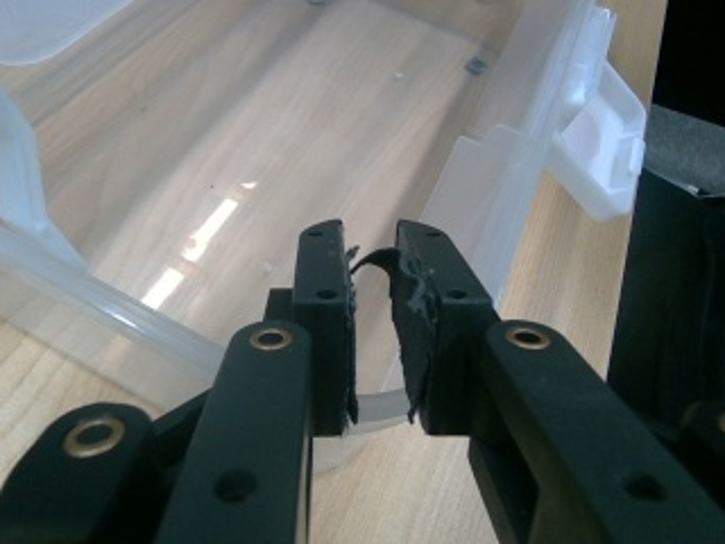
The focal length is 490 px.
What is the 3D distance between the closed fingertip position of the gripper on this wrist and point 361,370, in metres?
0.097

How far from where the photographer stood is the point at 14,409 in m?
0.171

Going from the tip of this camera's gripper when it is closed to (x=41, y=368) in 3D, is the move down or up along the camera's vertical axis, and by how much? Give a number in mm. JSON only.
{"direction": "down", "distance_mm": 29}

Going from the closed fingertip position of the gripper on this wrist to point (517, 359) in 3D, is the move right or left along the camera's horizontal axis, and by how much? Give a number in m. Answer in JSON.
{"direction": "right", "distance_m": 0.019}

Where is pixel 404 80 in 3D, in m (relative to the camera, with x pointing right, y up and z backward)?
(0.026, 0.120, -0.309)

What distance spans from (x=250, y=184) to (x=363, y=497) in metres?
0.152

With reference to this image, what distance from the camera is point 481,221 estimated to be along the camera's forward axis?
138 millimetres

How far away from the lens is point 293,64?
0.298 m

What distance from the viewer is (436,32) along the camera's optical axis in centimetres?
34.4

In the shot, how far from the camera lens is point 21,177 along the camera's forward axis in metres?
0.098

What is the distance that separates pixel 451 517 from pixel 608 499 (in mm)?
149

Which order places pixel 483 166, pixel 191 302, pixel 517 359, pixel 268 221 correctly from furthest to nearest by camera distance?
1. pixel 268 221
2. pixel 191 302
3. pixel 483 166
4. pixel 517 359

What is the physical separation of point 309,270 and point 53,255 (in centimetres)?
5.3

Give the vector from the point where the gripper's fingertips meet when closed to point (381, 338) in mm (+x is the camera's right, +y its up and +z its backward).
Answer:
(5, -21, -99)

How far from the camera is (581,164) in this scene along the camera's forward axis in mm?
179

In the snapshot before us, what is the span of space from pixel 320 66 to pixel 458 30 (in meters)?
0.115

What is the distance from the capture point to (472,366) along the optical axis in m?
0.084

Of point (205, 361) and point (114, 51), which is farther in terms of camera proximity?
point (114, 51)

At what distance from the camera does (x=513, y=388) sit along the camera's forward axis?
0.067 meters

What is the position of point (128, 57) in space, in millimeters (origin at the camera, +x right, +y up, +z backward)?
(-135, 124, -275)

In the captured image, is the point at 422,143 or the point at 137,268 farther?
the point at 422,143

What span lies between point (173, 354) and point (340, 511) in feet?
0.381

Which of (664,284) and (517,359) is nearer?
(517,359)

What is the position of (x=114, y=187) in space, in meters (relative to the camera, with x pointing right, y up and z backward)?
(-0.118, 0.041, -0.227)

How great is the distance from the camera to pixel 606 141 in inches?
8.15

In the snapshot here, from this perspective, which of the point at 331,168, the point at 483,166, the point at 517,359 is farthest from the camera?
the point at 331,168

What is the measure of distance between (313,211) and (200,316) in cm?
7.6
